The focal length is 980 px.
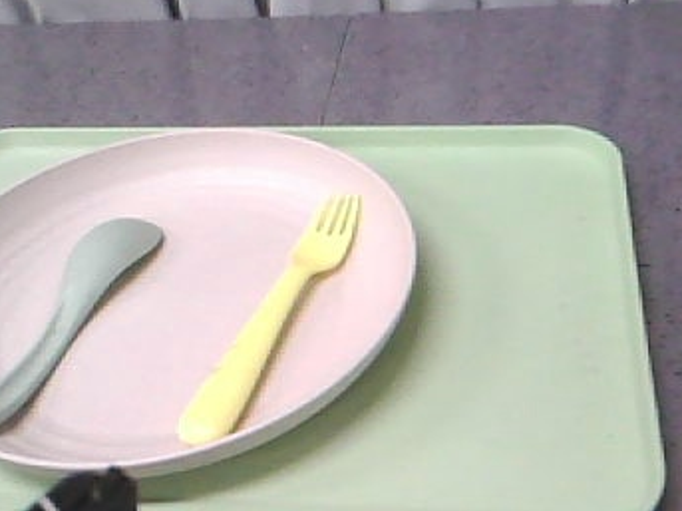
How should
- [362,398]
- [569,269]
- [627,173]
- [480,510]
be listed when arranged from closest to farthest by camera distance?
[480,510] → [362,398] → [569,269] → [627,173]

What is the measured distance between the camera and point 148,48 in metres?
0.69

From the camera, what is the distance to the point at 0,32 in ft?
2.40

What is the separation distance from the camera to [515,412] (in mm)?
388

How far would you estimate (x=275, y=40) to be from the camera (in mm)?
679

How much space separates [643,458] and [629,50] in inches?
13.29

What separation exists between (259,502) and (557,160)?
0.26 m

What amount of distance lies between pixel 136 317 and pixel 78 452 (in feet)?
0.26

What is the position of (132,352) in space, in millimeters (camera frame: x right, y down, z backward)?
(-92, 43, -440)

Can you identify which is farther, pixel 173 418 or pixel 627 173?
pixel 627 173

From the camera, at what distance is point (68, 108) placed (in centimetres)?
63.1

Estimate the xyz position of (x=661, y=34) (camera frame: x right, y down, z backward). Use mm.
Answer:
(207, -143, -627)

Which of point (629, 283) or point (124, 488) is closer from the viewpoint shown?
point (124, 488)

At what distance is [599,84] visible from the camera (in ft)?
1.93

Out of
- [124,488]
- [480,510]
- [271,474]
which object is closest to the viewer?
[124,488]

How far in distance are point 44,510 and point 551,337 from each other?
1.113ft

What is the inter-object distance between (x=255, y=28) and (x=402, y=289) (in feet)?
1.12

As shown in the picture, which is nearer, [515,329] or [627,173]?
[515,329]

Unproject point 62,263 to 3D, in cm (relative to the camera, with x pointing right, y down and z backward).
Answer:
(-13.8, 0.4, -49.6)

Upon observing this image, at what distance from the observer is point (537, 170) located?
1.692ft

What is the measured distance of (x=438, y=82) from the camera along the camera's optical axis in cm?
61.0

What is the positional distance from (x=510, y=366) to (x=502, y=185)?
13.1 centimetres

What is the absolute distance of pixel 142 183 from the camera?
0.52m
